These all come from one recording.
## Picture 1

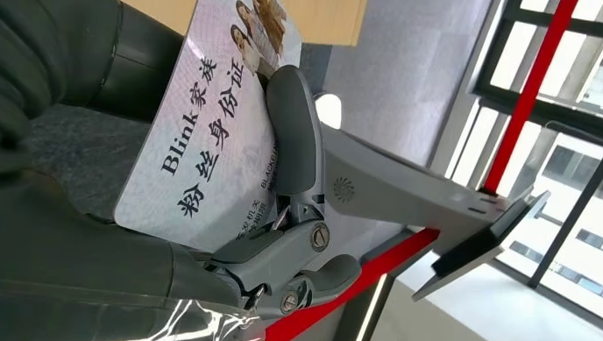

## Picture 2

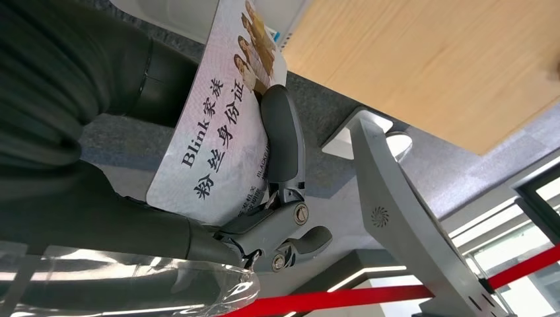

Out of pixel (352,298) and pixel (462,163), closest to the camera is pixel (352,298).
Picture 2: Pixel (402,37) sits 0.3 metres from the camera.
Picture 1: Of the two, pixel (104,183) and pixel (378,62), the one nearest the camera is pixel (104,183).
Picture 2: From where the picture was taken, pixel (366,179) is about 1.3 metres away.
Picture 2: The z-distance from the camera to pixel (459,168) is 2.4 metres.
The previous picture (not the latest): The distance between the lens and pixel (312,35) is 0.5 metres.
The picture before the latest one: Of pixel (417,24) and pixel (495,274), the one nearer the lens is pixel (417,24).
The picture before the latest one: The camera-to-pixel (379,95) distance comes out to 2.4 metres.
